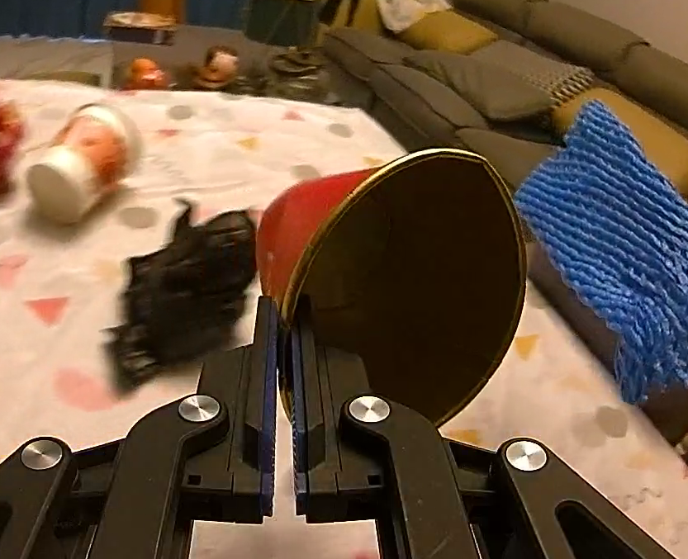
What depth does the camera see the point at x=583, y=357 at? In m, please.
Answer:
0.374 meters
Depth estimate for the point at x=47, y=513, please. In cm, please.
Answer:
5.7 centimeters
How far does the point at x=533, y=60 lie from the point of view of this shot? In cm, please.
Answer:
196.8 centimeters
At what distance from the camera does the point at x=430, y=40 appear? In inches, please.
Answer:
90.8 inches
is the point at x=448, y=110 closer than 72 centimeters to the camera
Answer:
no
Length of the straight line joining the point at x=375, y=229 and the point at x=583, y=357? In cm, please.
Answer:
29.4 centimeters
